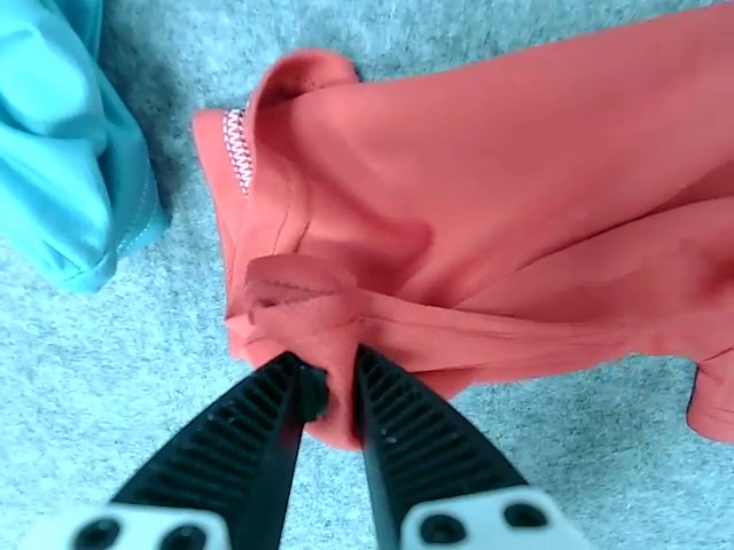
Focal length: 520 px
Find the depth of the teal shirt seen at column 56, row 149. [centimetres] 13.0 cm
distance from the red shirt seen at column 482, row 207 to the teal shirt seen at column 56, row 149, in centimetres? 11.9 cm
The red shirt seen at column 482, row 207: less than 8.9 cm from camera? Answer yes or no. no
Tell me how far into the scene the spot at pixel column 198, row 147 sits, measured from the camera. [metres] 0.161 m
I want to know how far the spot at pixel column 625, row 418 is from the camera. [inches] 9.0 in
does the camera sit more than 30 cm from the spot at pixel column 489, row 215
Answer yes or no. no
